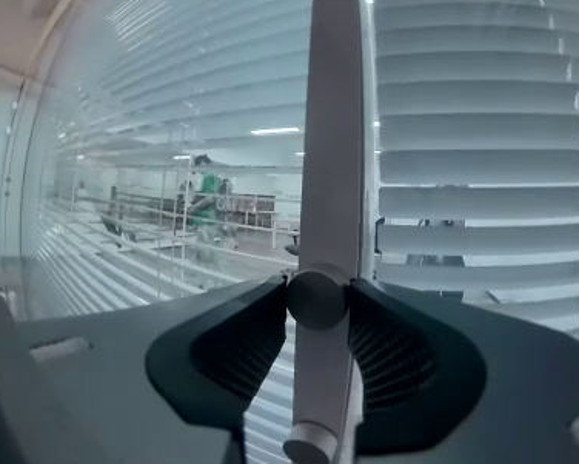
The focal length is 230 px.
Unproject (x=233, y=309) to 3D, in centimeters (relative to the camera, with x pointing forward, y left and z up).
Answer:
(8.1, 1.9, -2.6)

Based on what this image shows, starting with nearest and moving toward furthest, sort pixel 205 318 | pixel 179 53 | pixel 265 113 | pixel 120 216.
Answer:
pixel 205 318 < pixel 265 113 < pixel 179 53 < pixel 120 216

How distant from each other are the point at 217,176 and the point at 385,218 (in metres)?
0.150

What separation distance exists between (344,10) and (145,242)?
30.8cm

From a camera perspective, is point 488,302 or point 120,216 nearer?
point 488,302

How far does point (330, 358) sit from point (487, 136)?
16.7 cm

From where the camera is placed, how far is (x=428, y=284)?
13.5cm

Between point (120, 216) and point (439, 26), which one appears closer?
point (439, 26)

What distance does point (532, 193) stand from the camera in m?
0.103

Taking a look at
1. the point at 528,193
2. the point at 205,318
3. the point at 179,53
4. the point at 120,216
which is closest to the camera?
the point at 205,318

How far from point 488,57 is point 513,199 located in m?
0.107

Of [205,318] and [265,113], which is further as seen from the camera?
[265,113]

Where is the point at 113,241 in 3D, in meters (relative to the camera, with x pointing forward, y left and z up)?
(0.311, 0.253, -0.025)

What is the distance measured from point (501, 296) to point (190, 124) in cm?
30.8

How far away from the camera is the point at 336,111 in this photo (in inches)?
4.23

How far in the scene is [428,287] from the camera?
0.135 metres

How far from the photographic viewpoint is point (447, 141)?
0.396 ft

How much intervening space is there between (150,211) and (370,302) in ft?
0.873

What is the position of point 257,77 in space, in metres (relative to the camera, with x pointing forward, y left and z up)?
(0.180, 0.033, 0.135)

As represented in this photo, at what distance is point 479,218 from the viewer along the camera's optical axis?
120 mm

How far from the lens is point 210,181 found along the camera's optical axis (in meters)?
0.213

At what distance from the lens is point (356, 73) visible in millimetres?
101

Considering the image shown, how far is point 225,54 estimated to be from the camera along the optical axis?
0.643 feet
